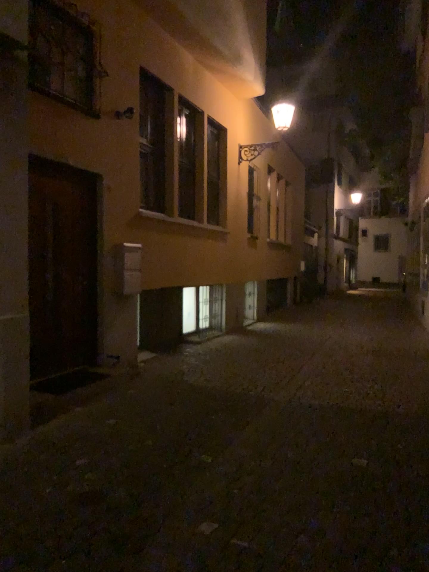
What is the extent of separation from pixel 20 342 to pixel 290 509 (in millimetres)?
2427

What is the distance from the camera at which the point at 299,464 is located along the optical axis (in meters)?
3.58

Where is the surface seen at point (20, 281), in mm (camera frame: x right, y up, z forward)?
(-1588, -15, 3936)

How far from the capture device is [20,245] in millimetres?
3908

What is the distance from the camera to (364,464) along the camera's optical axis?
3570mm

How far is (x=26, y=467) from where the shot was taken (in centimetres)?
336

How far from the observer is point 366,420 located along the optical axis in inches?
179

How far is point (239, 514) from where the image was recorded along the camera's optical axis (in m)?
2.90

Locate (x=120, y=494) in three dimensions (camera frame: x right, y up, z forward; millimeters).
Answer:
(-600, -1382, 3094)

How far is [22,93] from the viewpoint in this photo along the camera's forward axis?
3717mm

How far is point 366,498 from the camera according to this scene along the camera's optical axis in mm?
3080

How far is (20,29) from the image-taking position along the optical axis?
3859 millimetres

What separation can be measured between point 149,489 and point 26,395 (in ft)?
4.75

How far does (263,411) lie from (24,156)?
323 centimetres

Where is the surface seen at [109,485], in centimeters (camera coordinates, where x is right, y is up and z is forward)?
(-69, -137, 320)

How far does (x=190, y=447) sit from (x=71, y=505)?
1.17 meters
